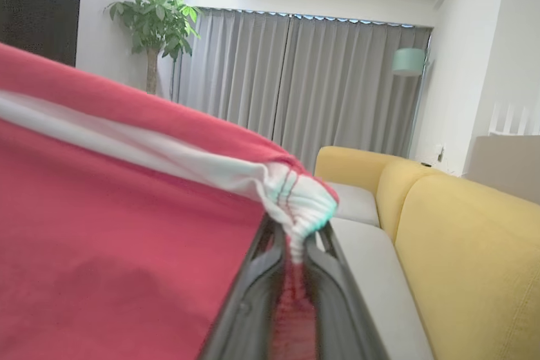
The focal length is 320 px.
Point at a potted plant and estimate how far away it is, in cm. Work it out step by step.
Position in the image: (156, 20)
Edges: (131, 47), (196, 15)
Size in pixels = √((196 - 131)² + (47 - 15)²) = 72 px
Physical size ≈ 74.5 cm
Depth = focal length × physical size / size in pixels = 320 × 74.5 / 72 = 331.1 cm
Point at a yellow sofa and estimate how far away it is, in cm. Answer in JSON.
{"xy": [523, 271], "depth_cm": 53.3}
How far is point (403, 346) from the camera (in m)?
0.700
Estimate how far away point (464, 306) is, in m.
0.665
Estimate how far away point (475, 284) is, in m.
0.643
